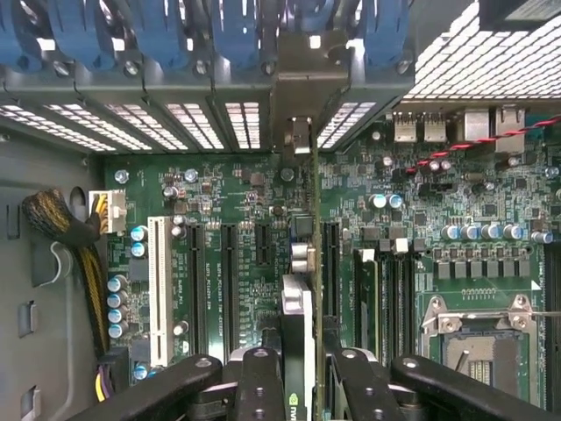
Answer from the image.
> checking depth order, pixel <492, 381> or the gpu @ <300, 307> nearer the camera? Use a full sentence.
Between pixel <492, 381> and the gpu @ <300, 307>, the one closer to the camera is the gpu @ <300, 307>.
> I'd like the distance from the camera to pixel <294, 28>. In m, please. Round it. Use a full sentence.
The camera is separated from pixel <294, 28> by 0.10 m.
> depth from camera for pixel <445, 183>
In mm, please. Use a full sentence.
The estimated depth of pixel <445, 183> from the camera is 205 mm.
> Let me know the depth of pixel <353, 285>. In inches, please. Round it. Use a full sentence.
From where the picture was taken, pixel <353, 285> is about 8 in away.
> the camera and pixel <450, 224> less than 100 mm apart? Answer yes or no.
no
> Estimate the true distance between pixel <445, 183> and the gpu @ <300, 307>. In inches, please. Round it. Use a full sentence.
The direct distance between pixel <445, 183> and the gpu @ <300, 307> works out to 5 in.
